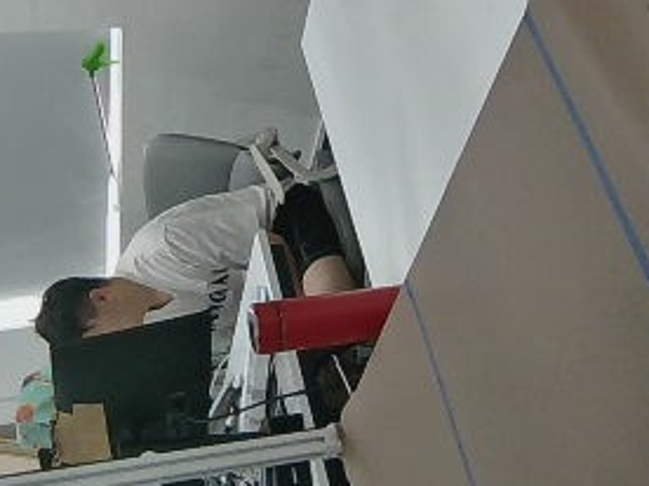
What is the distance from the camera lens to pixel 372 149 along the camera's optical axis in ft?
5.01

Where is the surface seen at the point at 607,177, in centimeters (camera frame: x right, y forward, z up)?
(19.3, 74.1, 4.5)

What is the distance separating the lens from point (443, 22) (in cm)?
123.9

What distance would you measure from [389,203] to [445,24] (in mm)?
326

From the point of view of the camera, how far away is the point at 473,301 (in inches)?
38.86

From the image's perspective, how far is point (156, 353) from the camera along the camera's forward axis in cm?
219.6

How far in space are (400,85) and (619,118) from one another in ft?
2.27

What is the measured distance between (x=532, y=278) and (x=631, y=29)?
0.813 ft

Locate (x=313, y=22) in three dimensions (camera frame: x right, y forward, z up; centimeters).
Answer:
(-1.7, 172.7, 35.6)

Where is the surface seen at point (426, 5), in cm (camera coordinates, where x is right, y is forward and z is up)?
(12.2, 127.9, 28.3)

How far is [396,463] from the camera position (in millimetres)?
1259

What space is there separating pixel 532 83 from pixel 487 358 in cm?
26.7

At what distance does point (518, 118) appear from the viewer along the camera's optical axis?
2.815ft

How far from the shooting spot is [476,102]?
3.845 ft

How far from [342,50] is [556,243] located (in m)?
0.85

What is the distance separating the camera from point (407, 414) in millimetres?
1203

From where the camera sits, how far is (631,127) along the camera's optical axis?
27.67 inches
